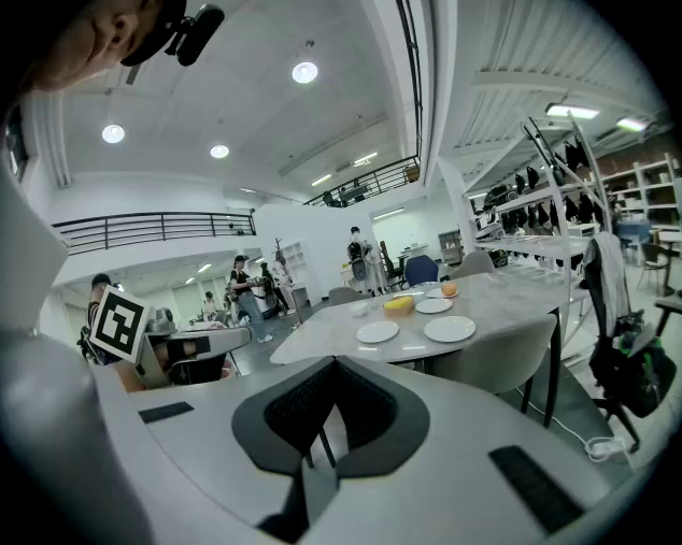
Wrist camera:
The z-distance from the camera to pixel (236, 246) is 435 cm.
Checking pixel (449, 288) against pixel (233, 274), the one with less depth is pixel (449, 288).
The estimated depth of pixel (413, 209) from the camera is 478 cm.
Behind pixel (411, 221), at a greater camera distance, sits pixel (293, 173), by 92 cm.
Looking through the camera, pixel (312, 224) is about 421 cm away.
Measured point to point, pixel (233, 274) and pixel (312, 224) are 238 cm apart.
Measured point to point, pixel (293, 173) and pixel (236, 246) are 369 cm apart.
